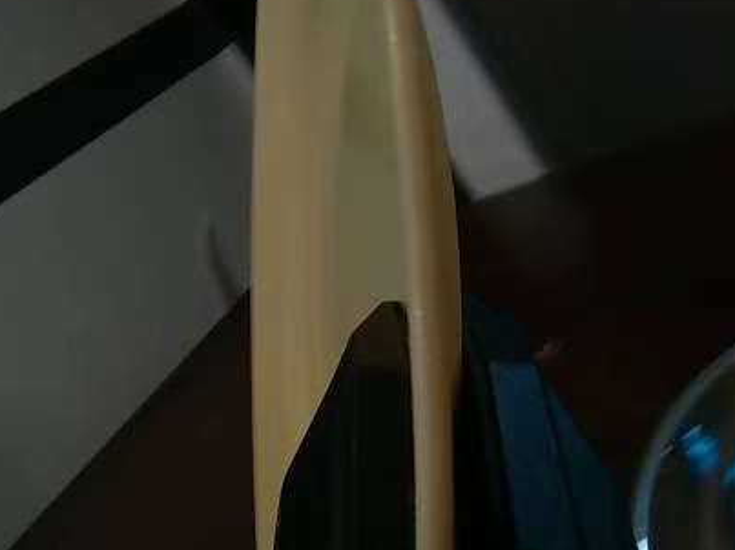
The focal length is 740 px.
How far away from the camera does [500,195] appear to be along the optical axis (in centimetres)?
75.1

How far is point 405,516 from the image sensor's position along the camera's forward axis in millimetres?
67

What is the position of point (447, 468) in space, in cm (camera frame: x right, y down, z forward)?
(0.7, 1.8, 7.1)

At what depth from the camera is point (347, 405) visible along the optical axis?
0.075 metres

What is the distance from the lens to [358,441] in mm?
71

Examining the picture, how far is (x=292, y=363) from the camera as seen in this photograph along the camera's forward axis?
212 mm

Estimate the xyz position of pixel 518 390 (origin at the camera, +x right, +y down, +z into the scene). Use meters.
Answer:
(0.015, 0.011, 0.075)

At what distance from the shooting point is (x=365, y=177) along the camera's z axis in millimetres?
162

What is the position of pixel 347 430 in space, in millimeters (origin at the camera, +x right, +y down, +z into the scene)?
(-2, 15, 73)

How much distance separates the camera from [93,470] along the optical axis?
2.445ft

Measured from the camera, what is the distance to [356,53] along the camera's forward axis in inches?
6.17

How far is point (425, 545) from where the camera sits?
2.64 inches
